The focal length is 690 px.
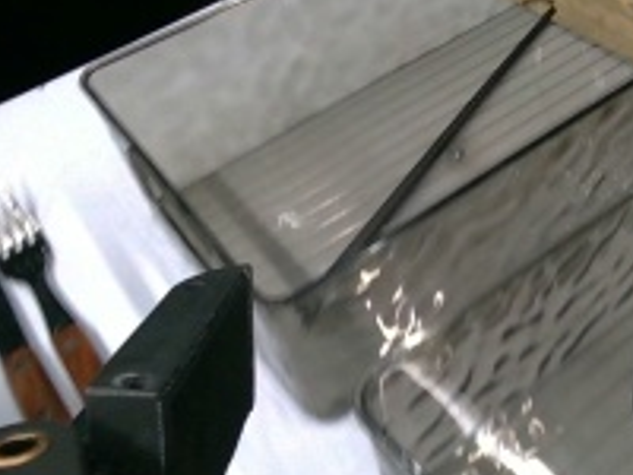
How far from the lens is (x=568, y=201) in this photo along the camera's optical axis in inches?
9.74

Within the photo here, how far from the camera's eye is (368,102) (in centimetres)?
36.0

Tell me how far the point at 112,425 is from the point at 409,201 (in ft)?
0.822

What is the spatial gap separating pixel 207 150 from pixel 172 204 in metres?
0.103

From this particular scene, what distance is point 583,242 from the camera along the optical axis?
7.64 inches

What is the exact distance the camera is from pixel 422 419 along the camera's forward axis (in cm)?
19.7

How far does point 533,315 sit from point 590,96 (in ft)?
0.577

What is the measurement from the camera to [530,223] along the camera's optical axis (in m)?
0.240

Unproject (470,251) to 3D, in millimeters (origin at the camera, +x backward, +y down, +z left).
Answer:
(-227, 5, -52)

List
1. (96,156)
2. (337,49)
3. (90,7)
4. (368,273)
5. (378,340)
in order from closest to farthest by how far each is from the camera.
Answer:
1. (368,273)
2. (378,340)
3. (337,49)
4. (96,156)
5. (90,7)

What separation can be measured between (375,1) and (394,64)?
3.9 centimetres

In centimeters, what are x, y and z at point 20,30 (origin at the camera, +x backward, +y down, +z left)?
(-53.7, -15.3, 21.7)

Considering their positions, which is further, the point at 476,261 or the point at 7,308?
the point at 7,308

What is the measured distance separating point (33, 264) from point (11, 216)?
1.44 inches

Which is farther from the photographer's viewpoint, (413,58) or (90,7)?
(90,7)

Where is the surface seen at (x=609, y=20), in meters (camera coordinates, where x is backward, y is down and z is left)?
(-0.358, -0.116, -0.157)

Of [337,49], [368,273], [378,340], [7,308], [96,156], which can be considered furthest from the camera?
[96,156]

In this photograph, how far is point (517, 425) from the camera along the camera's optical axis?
231 millimetres

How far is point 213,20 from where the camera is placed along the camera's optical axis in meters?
0.303

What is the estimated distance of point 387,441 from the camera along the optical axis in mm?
157

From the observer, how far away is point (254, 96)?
336mm

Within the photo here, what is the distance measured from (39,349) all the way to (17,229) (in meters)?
0.074

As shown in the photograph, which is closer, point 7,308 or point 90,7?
point 7,308
